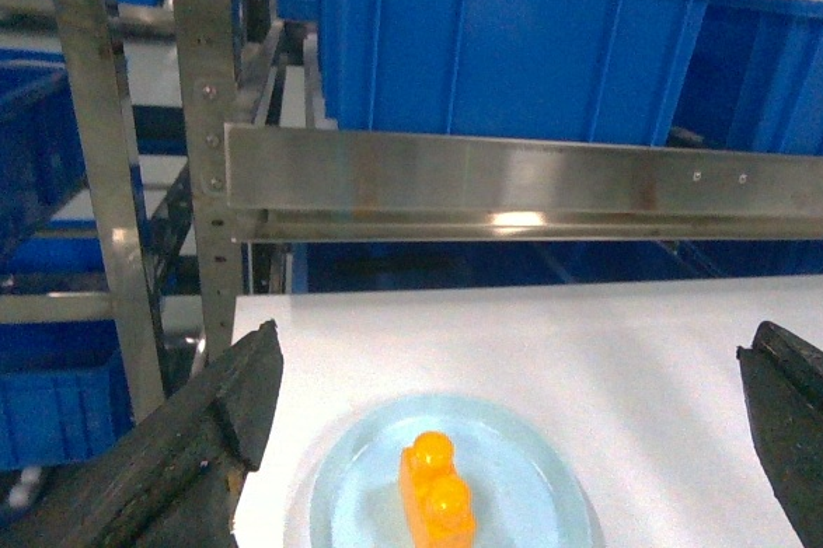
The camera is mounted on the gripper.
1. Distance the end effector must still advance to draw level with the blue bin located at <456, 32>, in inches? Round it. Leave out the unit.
15
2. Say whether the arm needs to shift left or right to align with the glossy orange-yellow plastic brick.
left
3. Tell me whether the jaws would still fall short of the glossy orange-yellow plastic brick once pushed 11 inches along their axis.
no
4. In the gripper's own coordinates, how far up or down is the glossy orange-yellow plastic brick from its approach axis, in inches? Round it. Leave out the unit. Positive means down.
+9
